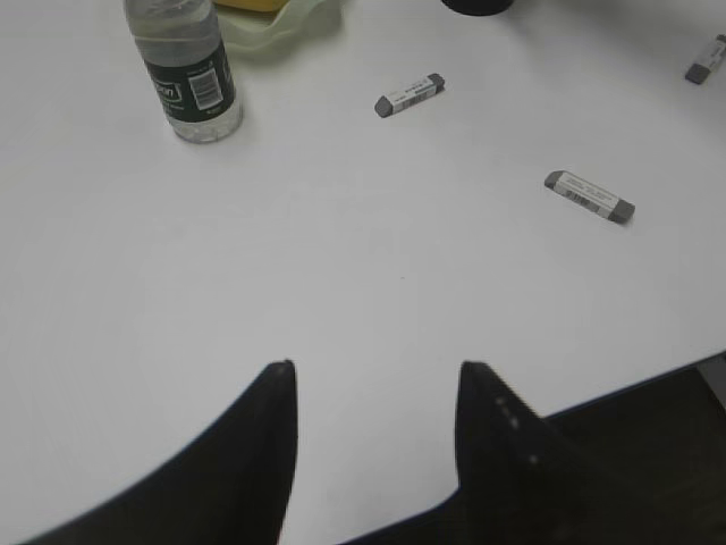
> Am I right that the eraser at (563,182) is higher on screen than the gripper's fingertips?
Yes.
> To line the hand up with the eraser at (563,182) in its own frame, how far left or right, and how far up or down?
Right 5.7in, then down 1.1in.
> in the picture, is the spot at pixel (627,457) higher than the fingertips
No.
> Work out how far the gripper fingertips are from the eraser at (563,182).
13.5in.
